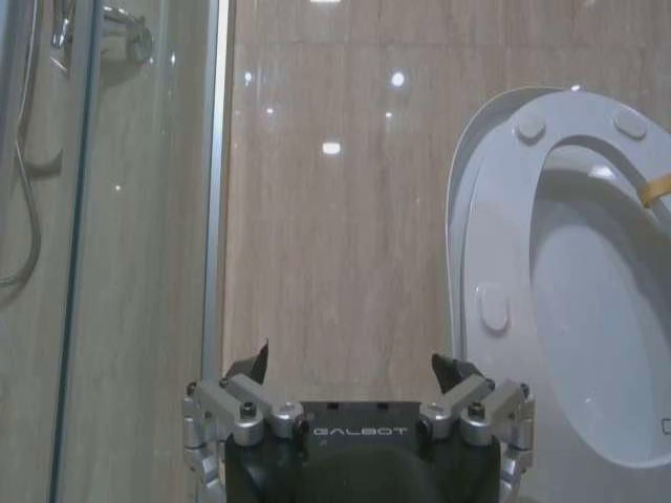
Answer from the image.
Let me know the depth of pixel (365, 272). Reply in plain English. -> Roughly 70.6 centimetres from the viewpoint.
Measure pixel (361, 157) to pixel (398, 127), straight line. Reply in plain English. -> Approximately 9.5 centimetres.
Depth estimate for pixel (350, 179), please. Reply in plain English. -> Depth: 71.8 centimetres.
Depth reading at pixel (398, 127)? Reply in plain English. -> Approximately 72.5 centimetres.
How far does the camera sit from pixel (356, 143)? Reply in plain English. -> Close to 72.2 centimetres.
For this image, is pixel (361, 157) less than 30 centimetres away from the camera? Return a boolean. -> false
